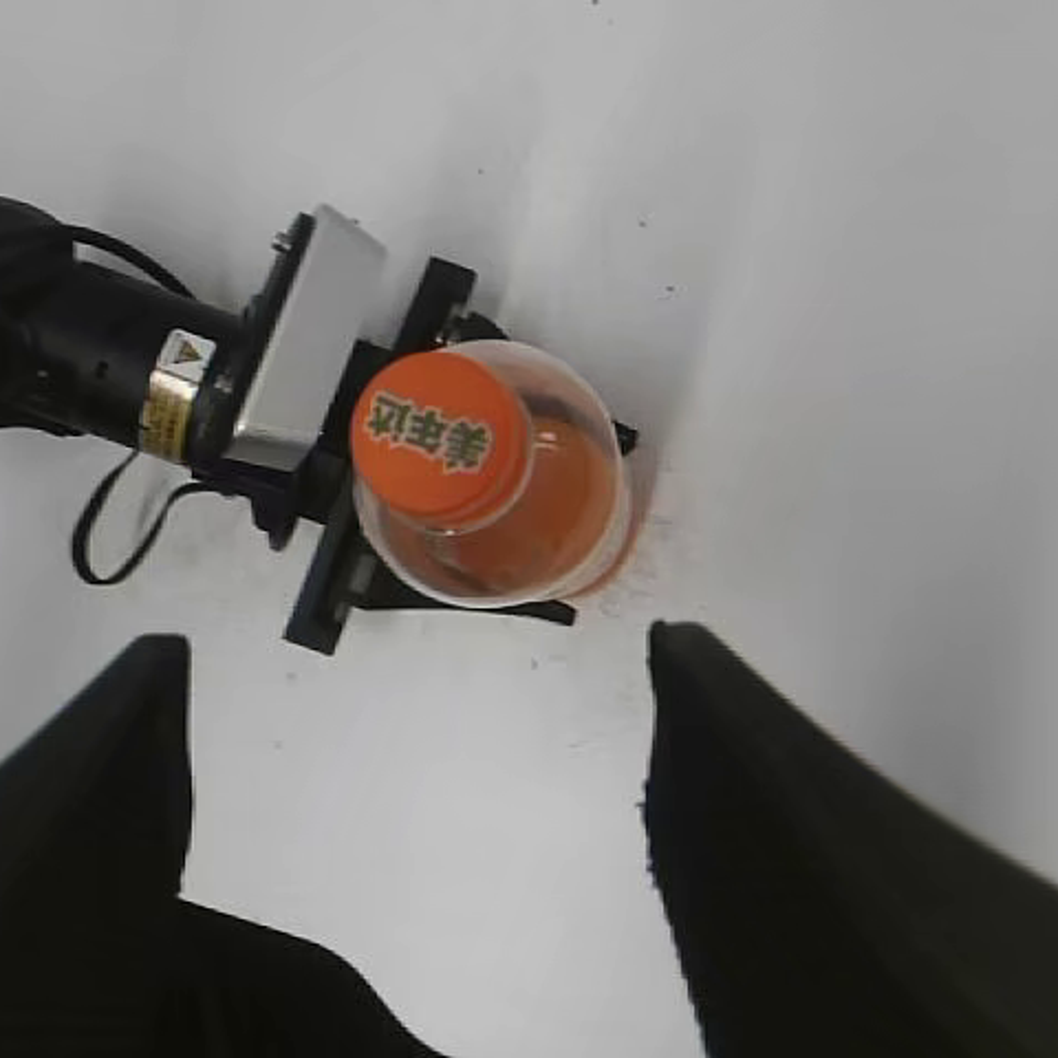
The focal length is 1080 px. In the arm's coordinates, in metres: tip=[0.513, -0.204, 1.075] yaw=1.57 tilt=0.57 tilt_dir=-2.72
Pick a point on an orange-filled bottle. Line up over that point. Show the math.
Orange-filled bottle: at (486, 457)
Where the gripper would land: (608, 622)
Gap right in the picture: about -0.003 m
Gap up in the picture: about 0.036 m
Picture right, in the arm's axes = (cos(yaw), sin(yaw)) = (cos(1.57), sin(1.57)) = (0.001, 1.000)
Picture up, in the arm's axes = (-sin(yaw), cos(yaw)) = (-1.000, 0.001)
Move = gap right * picture right + gap up * picture up = -0.003 * (0.001, 1.000) + 0.036 * (-1.000, 0.001) = (-0.036, -0.003) m
Goal = tip + move = (0.513, -0.204) + (-0.036, -0.003) = (0.477, -0.207) m
Distance to move = sqrt((-0.036)^2 + (-0.003)^2) = 0.036 m
Lined up to begin with (within 0.02 m)? 0.036 >= 0.02, so no
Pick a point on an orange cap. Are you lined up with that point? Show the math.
Orange cap: at (441, 435)
Where the gripper would land: (608, 622)
Gap right in the picture: about -0.010 m
Gap up in the picture: about 0.040 m
Picture right, in the arm's axes = (cos(yaw), sin(yaw)) = (cos(1.57), sin(1.57)) = (0.001, 1.000)
Picture up, in the arm's axes = (-sin(yaw), cos(yaw)) = (-1.000, 0.001)
Move = gap right * picture right + gap up * picture up = -0.010 * (0.001, 1.000) + 0.040 * (-1.000, 0.001) = (-0.040, -0.010) m
Goal = tip + move = (0.513, -0.204) + (-0.040, -0.010) = (0.473, -0.214) m
Distance to move = sqrt((-0.040)^2 + (-0.010)^2) = 0.041 m
Lined up (within 0.02 m)? 0.041 >= 0.02, so no
